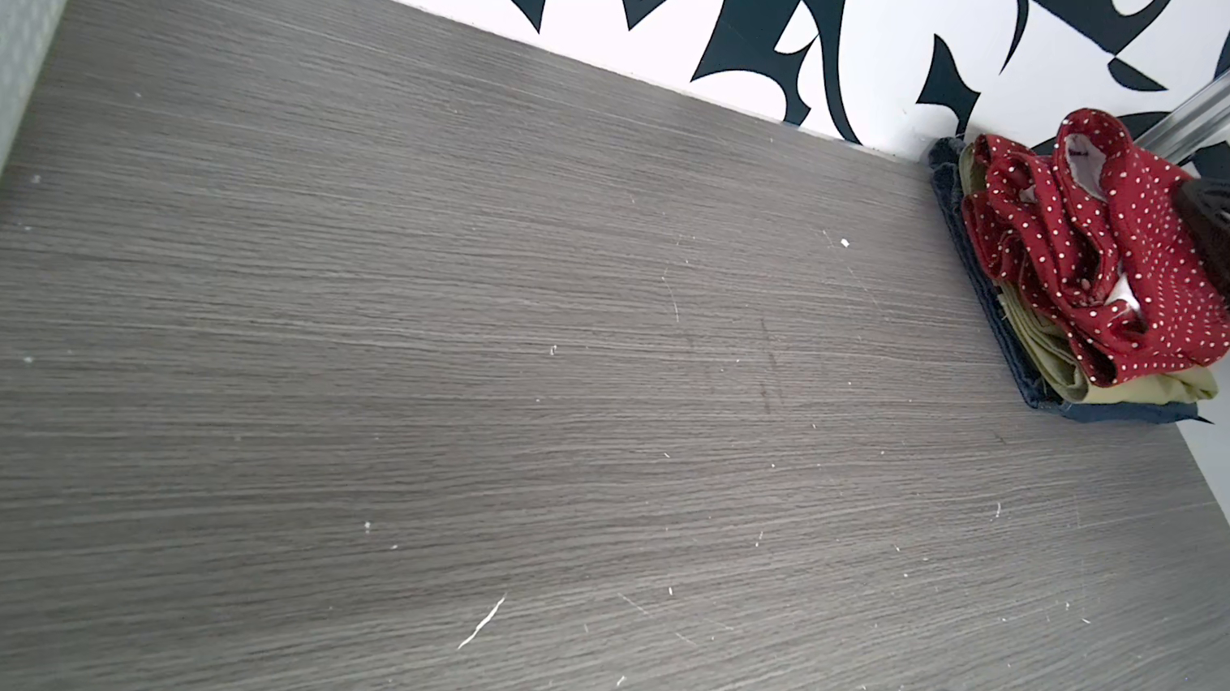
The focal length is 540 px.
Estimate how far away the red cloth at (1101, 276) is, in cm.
40.4
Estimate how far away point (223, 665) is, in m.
0.177
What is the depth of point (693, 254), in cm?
34.6
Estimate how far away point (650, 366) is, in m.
0.298
